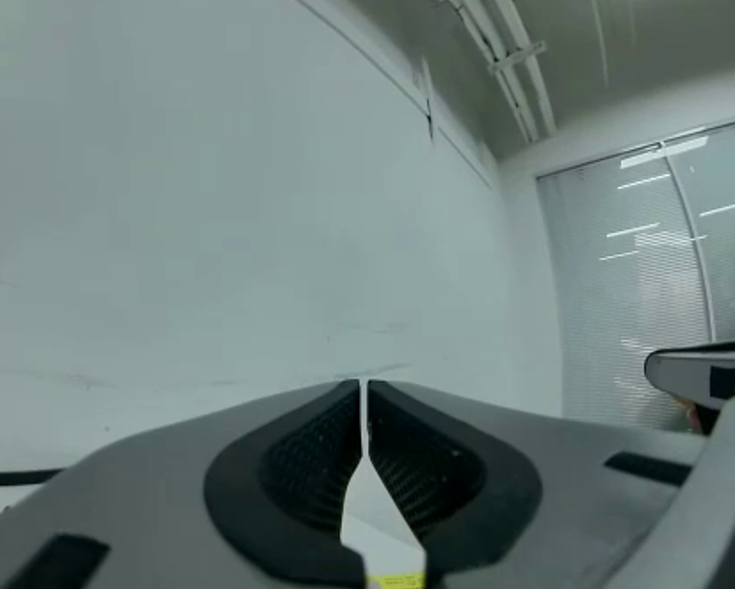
distance camera the spot at pixel 155,34
Answer in m. Use a full sentence.
From where the picture was taken, the spot at pixel 155,34 is about 0.284 metres away.

What is the distance between the camera and the spot at pixel 283,66 in m? Use a full sentence.
The camera sees the spot at pixel 283,66 at a depth of 0.513 metres.

Less than 1.7 metres from the camera: is that where the spot at pixel 506,129 is?
no

